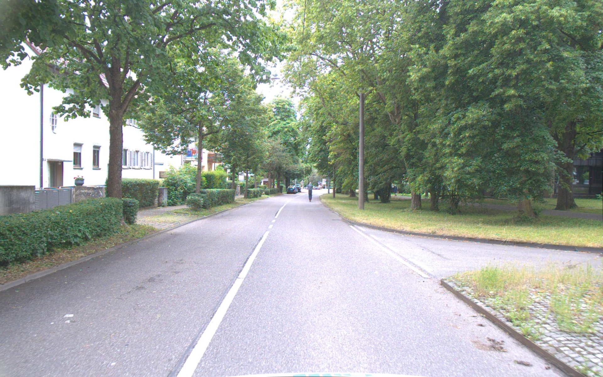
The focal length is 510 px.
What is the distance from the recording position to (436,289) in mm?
7655

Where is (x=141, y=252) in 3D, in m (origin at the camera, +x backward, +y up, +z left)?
(-11.69, -1.47, 3.81)

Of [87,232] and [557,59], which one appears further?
[557,59]

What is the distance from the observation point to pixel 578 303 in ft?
19.1

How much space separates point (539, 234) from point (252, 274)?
9.48 m

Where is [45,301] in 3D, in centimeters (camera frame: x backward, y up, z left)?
(-668, -145, 343)

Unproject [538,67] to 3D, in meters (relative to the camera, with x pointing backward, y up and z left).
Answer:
(-16.40, 3.64, -7.51)

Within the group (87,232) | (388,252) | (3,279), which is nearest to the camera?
(3,279)

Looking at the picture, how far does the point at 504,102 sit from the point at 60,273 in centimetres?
1557

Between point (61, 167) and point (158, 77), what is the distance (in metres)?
11.9

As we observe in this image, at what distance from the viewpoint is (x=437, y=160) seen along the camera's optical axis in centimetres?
2230

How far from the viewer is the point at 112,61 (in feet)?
47.4

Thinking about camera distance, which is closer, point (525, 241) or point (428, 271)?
point (428, 271)

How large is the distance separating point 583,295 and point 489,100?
1384 cm

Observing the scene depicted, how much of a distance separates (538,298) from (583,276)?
190 centimetres

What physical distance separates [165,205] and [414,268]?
84.6 feet

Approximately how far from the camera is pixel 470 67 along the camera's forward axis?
1882cm

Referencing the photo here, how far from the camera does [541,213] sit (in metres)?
20.9

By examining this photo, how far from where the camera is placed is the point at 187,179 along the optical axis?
37.3 m

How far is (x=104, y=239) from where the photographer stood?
41.4ft

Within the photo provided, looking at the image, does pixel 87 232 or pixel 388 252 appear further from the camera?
pixel 388 252

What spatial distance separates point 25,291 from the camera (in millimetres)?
7346

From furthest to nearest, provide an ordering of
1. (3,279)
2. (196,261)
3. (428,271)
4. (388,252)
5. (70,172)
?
1. (70,172)
2. (388,252)
3. (196,261)
4. (428,271)
5. (3,279)
